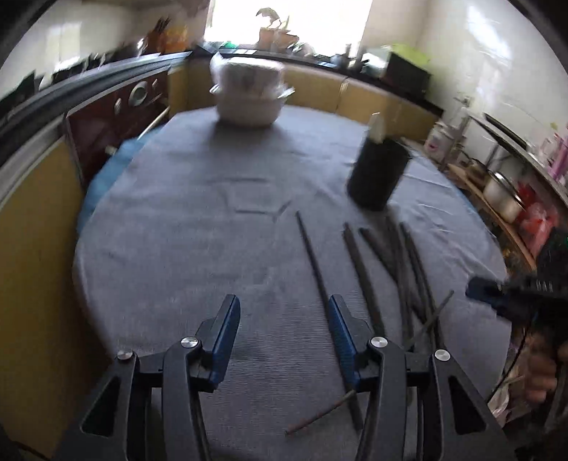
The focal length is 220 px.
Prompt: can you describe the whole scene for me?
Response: a table with a grey cloth stands in a kitchen, with several long thin utensils, a dark holder and a white container on it. counters run along the left and back under a bright window, and a shelf with pots is on the right. black gripper fingers show at the bottom, and a hand and another dark device are at the right edge.

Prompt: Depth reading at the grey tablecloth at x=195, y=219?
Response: 23.9 centimetres

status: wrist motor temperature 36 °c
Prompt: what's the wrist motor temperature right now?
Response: the wrist motor is at 36 °c.

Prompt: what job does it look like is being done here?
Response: sorting utensils on a table

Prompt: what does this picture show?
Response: a kitchen table covered in grey cloth with long dark utensils lying on it, seen from above a pair of black grippers.

